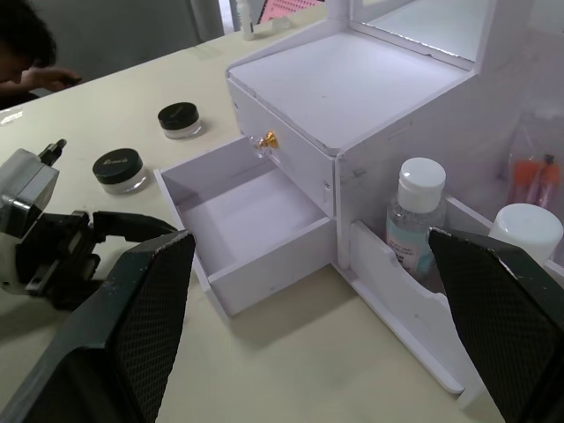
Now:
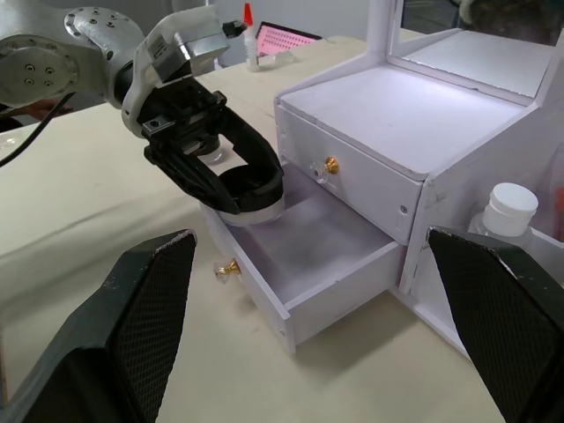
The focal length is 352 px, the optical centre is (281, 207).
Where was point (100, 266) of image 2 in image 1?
hidden
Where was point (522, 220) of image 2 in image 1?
[429, 196]
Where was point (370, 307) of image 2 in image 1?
[314, 279]
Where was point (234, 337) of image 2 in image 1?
hidden
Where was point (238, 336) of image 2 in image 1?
hidden
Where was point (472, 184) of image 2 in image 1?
[402, 158]
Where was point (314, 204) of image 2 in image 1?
[275, 178]
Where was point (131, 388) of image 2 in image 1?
on the gripper
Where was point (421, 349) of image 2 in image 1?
[354, 322]
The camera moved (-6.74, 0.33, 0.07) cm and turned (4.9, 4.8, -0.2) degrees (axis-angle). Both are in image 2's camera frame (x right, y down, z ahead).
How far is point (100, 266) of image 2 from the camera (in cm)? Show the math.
Match in image 1: hidden, so can't triangulate
Depth by eye ≈ 32.5 cm
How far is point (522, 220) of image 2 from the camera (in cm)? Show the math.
Match in image 1: (429, 196)
Lens distortion: small
With the camera's turn undone = (429, 196) rotated by (-4.9, -4.8, 0.2) degrees = (396, 226)
Shift in x = 396 - 522 = -126 px
Pixels from centre = 396 - 281 = 115 px
Depth = (focal length · move right - pixels from centre · move ahead) / shift = (352 · (-6.74) - 115 · 0.07) / (-126) = (-2372.48 - 8.05) / (-126) = -2380.53 / (-126) = 18.9 cm
